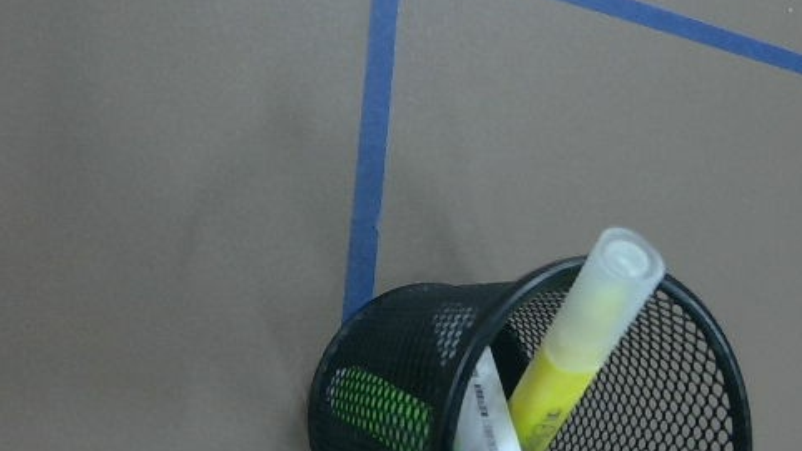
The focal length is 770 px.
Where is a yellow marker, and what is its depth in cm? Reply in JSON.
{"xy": [621, 273], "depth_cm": 16.3}
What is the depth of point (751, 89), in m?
0.355
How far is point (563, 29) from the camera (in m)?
0.306
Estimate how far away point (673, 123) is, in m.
0.329
